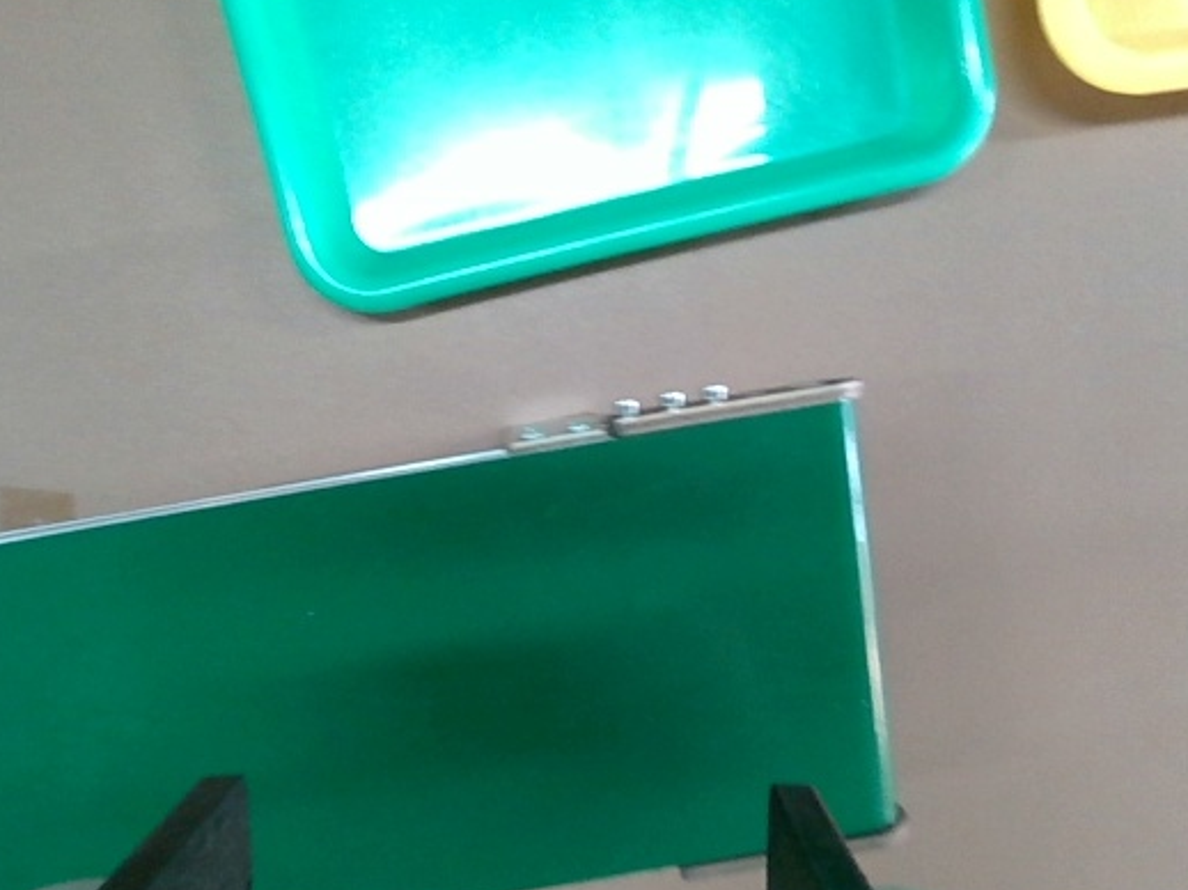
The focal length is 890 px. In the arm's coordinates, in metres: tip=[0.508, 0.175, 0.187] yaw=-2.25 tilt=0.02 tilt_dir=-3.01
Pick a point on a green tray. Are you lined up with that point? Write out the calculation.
Green tray: pixel (491, 106)
Spot straight below the gripper: (534, 619)
Gap right in the image ~ -0.014 m
Gap up in the image ~ 0.176 m
Image right, in the arm's axes = (cos(yaw), sin(yaw)) = (cos(-2.25), sin(-2.25)) = (-0.628, -0.778)
Image up, in the arm's axes = (-sin(yaw), cos(yaw)) = (0.778, -0.628)
Move = gap right * image right + gap up * image up = -0.014 * (-0.628, -0.778) + 0.176 * (0.778, -0.628) = (0.146, -0.100) m
Goal = tip + move = (0.508, 0.175) + (0.146, -0.100) = (0.654, 0.075) m
Distance to move = sqrt(0.146**2 + (-0.100)**2) = 0.177 m
Lined up (within 0.02 m)? 0.177 >= 0.02, so no
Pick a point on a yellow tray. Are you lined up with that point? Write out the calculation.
Yellow tray: pixel (1150, 10)
Spot straight below the gripper: (534, 619)
Gap right in the image ~ 0.230 m
Gap up in the image ~ 0.209 m
Image right, in the arm's axes = (cos(yaw), sin(yaw)) = (cos(-2.25), sin(-2.25)) = (-0.628, -0.778)
Image up, in the arm's axes = (-sin(yaw), cos(yaw)) = (0.778, -0.628)
Move = gap right * image right + gap up * image up = 0.230 * (-0.628, -0.778) + 0.209 * (0.778, -0.628) = (0.018, -0.310) m
Goal = tip + move = (0.508, 0.175) + (0.018, -0.310) = (0.526, -0.135) m
Distance to move = sqrt(0.018**2 + (-0.310)**2) = 0.311 m
Lined up (within 0.02 m)? 0.311 >= 0.02, so no
